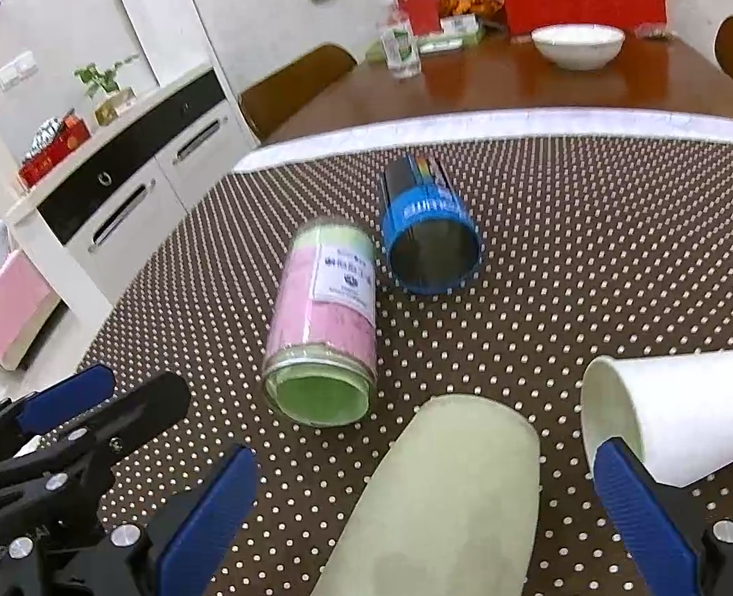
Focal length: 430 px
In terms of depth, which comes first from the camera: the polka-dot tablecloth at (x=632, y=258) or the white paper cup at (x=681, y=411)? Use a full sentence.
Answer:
Out of the polka-dot tablecloth at (x=632, y=258) and the white paper cup at (x=681, y=411), closest to the camera is the white paper cup.
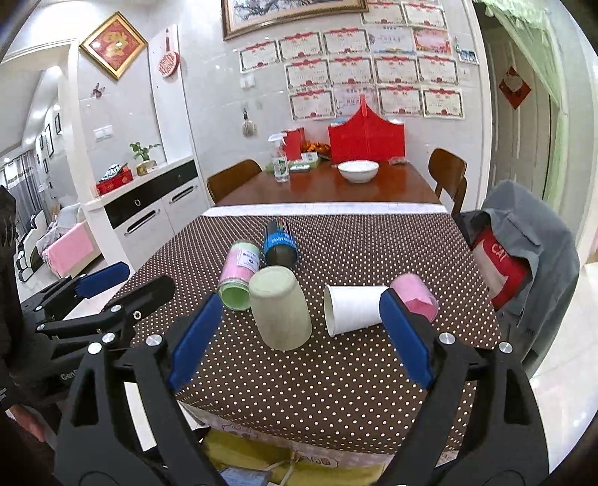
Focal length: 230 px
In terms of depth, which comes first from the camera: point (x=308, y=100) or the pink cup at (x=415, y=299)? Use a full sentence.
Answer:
Out of point (x=308, y=100) and the pink cup at (x=415, y=299), closest to the camera is the pink cup at (x=415, y=299).
